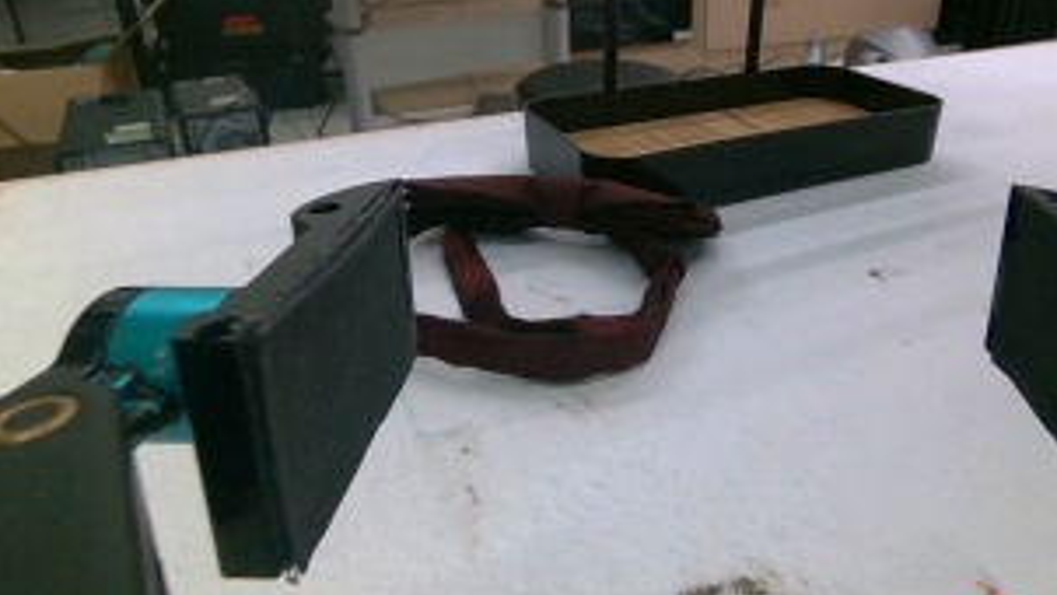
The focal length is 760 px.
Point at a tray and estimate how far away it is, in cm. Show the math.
Pixel: (845, 141)
Edges: (529, 162), (939, 114)
Size in pixels = sqrt((939 - 529)^2 + (162 - 114)^2) = 413 px
Real size: about 20.3 cm
Depth = focal length * real size / size in pixels = 760 * 20.3 / 413 = 37.4 cm
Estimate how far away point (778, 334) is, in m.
0.243
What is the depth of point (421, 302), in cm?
26.0
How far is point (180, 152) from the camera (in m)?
1.455
